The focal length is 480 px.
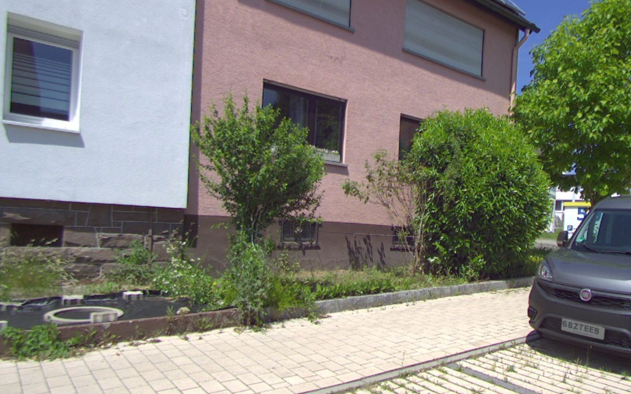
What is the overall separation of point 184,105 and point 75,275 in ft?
9.95

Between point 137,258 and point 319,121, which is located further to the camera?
point 319,121

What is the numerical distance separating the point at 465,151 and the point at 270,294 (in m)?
5.00

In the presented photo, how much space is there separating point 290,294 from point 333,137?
5.09 meters

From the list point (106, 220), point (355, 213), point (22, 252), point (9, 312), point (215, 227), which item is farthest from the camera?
point (355, 213)

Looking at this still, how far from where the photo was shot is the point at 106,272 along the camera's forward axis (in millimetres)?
7651

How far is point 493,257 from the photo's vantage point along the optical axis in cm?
888

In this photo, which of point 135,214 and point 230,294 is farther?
point 135,214

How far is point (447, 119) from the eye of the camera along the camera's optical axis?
9359 millimetres

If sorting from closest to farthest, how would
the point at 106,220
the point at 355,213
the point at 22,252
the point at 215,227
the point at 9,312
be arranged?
1. the point at 9,312
2. the point at 22,252
3. the point at 106,220
4. the point at 215,227
5. the point at 355,213

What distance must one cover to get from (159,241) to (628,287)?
6.64 metres

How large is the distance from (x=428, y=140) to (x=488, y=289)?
294cm

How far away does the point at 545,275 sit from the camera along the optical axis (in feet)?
16.9

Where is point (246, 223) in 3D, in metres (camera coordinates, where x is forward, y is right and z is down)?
(6.62, -0.90, 0.35)

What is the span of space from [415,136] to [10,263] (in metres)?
7.34

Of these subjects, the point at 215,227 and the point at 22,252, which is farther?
the point at 215,227

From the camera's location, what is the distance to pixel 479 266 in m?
8.76

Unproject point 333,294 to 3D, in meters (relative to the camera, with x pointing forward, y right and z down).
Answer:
(6.58, 0.26, 1.29)

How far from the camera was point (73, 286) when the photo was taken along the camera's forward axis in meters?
7.26

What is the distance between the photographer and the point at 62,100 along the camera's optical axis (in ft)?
25.3

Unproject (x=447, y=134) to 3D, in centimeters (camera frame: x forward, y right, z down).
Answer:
(928, 258, -117)

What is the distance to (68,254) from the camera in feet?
24.3

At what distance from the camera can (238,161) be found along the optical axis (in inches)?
252
